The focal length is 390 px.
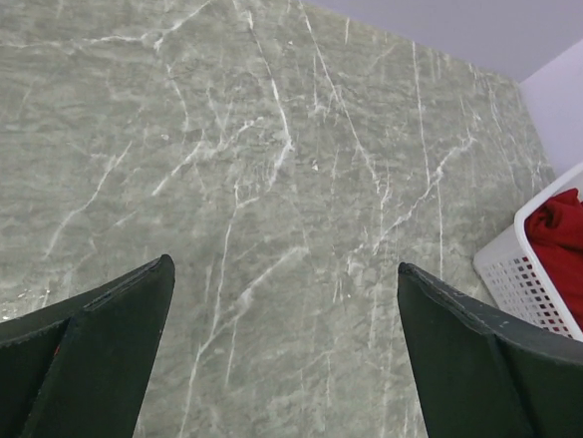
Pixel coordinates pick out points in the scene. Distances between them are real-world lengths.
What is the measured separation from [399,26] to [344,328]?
542 mm

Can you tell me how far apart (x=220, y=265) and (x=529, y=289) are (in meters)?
0.38

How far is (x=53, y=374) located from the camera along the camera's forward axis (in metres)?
0.08

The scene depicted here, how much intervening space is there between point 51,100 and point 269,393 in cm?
33.1

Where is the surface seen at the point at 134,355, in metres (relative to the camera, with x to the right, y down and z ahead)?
(-0.047, 0.041, 0.116)

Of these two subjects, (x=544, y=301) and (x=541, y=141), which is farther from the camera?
(x=541, y=141)

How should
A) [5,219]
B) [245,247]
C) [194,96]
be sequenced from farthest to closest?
1. [194,96]
2. [245,247]
3. [5,219]

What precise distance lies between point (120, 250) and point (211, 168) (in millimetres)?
126

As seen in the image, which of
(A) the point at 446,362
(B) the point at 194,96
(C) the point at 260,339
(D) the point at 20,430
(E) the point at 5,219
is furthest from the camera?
(B) the point at 194,96

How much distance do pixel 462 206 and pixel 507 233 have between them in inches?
4.74

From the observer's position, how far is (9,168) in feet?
1.05

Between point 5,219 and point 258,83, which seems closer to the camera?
point 5,219

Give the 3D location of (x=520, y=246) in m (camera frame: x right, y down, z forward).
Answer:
(0.274, 0.033, 0.456)

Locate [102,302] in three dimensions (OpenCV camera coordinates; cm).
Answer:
(-4.8, 2.1, 9.9)

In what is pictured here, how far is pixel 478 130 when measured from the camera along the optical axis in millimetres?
705

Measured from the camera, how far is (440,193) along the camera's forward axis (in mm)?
579

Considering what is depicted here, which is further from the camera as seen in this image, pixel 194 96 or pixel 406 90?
pixel 406 90

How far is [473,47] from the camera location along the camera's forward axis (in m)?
0.76

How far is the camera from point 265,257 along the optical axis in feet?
1.31

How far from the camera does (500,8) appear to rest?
676mm

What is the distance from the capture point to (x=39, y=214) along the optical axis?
0.32 meters

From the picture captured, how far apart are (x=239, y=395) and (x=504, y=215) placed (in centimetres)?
52.9

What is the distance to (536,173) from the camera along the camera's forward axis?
75.2 cm
